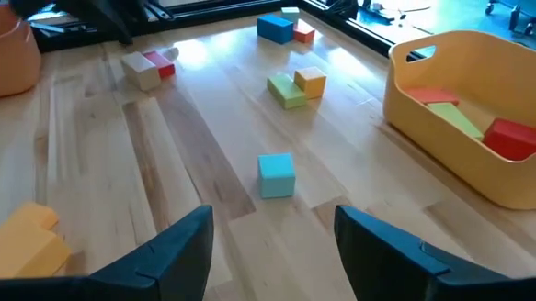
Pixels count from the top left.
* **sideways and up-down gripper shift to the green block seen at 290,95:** 40 millimetres right / 7 millimetres up
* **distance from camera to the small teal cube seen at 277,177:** 258 millimetres
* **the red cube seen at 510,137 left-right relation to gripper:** Right
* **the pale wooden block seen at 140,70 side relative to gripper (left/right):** Left
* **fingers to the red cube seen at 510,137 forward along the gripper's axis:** 185 millimetres
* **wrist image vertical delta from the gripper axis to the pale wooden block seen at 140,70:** 36 millimetres up
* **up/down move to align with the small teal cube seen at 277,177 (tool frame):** 44 millimetres down
